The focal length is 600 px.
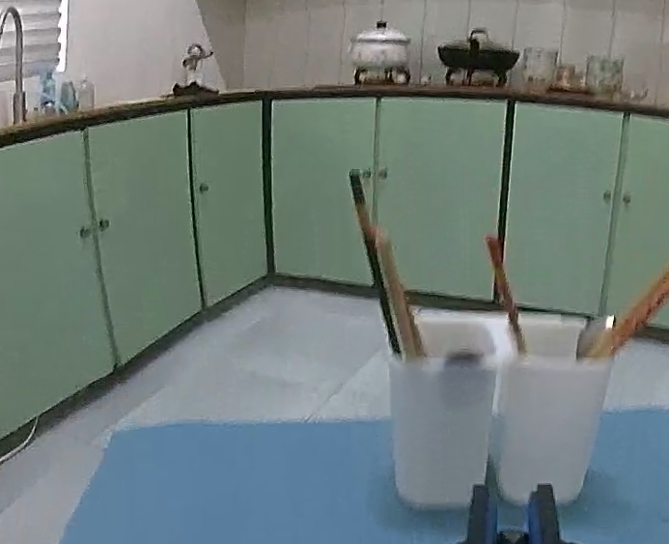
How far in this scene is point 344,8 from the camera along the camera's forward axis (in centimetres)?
254.1

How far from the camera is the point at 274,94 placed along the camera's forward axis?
2200 mm

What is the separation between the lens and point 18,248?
135.9 centimetres

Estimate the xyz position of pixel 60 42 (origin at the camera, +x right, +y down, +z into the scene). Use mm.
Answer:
(-1054, -842, 1901)

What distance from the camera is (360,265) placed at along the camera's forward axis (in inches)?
87.68

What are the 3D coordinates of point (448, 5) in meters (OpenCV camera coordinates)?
(0.406, -1.134, 2.308)

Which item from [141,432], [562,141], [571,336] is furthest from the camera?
[562,141]

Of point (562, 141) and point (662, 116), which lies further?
point (562, 141)

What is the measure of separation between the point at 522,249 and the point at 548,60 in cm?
65.0

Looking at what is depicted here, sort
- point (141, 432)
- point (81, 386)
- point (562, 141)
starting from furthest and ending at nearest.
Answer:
point (562, 141) > point (81, 386) > point (141, 432)

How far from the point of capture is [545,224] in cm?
183.3

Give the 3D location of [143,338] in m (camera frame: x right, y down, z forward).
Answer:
(-0.607, 0.184, 1.790)

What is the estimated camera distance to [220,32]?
8.729ft

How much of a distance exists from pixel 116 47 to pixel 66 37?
10.15 inches

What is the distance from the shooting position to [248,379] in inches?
66.33

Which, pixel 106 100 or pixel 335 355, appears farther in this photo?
pixel 106 100

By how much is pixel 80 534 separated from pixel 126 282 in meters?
1.393

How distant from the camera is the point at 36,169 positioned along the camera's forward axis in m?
1.373

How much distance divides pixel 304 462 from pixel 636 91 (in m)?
2.136

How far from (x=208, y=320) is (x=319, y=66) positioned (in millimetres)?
1286

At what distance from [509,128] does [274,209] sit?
96.9 cm

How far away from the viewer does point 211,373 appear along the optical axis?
173.0 centimetres

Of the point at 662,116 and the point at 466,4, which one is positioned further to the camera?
the point at 466,4
